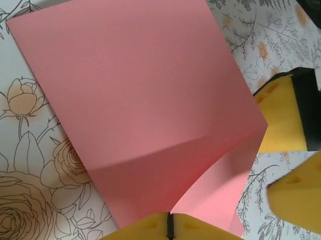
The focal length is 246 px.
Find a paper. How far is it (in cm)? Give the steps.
Position in the image: (144, 98)
Edges: (77, 151), (239, 70)
Apparent span = sqrt((239 - 77)**2 + (151 - 70)**2) = 181 px
True span ~ 10.0 cm
Distance = focal length * true span / apparent span = 246 * 10.0 / 181 = 13.6 cm
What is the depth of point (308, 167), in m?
0.100
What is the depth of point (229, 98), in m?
0.136
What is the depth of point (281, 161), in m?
0.268
